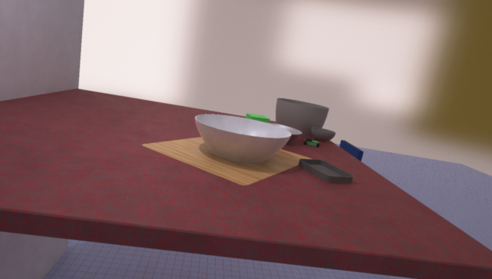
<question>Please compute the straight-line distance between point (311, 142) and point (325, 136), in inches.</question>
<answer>4</answer>
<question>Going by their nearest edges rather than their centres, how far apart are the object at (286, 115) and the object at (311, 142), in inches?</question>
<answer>5</answer>
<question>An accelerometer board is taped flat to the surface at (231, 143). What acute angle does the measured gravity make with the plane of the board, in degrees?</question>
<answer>31</answer>
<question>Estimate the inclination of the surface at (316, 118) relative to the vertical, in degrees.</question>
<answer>7</answer>
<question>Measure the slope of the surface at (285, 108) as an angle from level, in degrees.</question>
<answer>85</answer>
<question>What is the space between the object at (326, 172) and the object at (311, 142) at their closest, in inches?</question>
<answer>9</answer>
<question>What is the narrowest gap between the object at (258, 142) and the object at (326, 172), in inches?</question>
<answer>2</answer>
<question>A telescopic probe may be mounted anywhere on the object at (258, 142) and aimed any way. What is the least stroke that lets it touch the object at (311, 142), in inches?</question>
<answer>9</answer>
